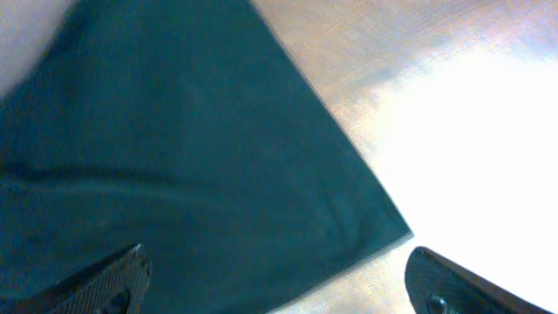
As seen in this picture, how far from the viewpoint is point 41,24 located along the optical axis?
0.302 m

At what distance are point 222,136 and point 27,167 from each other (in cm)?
25.0

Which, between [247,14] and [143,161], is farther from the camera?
[143,161]

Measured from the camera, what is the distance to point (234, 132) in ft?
0.960

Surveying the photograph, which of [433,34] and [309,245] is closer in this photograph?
[433,34]

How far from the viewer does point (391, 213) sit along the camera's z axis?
0.287 meters

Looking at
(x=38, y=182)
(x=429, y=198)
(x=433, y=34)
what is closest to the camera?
(x=433, y=34)

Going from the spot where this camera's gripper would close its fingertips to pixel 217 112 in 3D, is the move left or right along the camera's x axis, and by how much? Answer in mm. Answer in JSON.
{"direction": "left", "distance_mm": 60}

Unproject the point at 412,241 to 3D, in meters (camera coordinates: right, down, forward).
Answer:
(0.141, 0.088, 0.290)

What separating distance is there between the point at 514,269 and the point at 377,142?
189 millimetres

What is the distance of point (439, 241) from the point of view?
0.286 meters

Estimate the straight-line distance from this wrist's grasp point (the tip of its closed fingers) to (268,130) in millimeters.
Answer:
203

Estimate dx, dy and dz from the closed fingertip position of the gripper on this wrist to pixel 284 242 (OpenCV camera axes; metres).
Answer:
(0.009, 0.060, 0.214)

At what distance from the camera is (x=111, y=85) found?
11.84 inches

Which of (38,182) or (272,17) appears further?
(38,182)

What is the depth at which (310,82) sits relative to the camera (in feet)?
0.900

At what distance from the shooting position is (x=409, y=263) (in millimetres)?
94

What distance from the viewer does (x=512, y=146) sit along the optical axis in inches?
10.22

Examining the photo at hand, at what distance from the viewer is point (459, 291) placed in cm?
6.9

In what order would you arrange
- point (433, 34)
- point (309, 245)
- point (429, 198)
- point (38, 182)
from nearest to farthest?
point (433, 34) < point (429, 198) < point (309, 245) < point (38, 182)

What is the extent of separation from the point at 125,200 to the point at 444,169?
0.343m

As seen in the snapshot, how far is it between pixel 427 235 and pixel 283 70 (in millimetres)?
221

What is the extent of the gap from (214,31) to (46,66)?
0.645 ft

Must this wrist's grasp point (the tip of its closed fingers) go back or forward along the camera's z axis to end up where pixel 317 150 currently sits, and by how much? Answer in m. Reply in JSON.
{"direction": "forward", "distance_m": 0.190}

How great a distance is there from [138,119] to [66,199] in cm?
14.3

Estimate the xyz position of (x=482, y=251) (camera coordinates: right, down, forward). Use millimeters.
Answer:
(208, 96, 282)

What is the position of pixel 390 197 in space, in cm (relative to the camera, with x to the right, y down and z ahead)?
(11.5, 4.2, 28.5)
